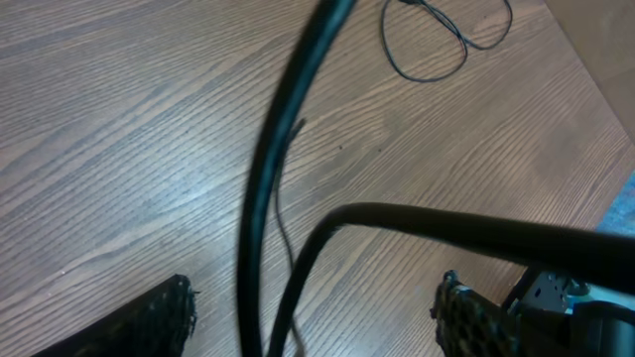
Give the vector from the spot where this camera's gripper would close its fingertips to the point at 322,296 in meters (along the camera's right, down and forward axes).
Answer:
(0.006, 0.102, 0.278)

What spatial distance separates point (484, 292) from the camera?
1.515 feet

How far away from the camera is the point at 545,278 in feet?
1.548

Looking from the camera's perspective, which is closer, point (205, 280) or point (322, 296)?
point (205, 280)

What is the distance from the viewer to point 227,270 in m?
0.341

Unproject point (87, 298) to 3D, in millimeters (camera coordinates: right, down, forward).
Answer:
(-211, 110, 291)

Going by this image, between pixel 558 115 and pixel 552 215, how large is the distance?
209 millimetres

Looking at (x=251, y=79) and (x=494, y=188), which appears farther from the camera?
(x=494, y=188)

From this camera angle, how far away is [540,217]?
1.771 ft

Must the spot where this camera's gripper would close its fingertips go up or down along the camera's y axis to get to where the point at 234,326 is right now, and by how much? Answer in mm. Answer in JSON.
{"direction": "down", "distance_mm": 119}

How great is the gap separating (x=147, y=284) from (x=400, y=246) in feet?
0.977

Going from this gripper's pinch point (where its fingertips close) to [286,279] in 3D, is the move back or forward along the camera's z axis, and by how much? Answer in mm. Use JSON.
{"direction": "forward", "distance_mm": 266}

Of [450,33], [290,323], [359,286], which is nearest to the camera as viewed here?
[290,323]

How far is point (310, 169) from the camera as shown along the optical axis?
40.1 cm

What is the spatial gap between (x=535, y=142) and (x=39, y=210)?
2.336ft

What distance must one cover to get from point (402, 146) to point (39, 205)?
0.418m

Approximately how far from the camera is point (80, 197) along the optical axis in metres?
0.306

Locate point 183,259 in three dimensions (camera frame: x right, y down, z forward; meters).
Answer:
(-0.138, 0.082, 0.327)

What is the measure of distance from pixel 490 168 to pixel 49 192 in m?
0.575

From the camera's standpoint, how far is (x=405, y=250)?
1.401ft

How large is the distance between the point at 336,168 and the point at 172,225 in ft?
0.666

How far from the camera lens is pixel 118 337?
0.063 m

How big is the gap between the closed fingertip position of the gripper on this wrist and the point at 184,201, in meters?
0.282

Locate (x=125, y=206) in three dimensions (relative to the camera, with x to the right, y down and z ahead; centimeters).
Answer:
(-19.2, 2.8, 31.8)

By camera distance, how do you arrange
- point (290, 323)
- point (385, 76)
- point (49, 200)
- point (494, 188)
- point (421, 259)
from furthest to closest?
point (494, 188)
point (385, 76)
point (421, 259)
point (290, 323)
point (49, 200)

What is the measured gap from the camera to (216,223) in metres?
0.347
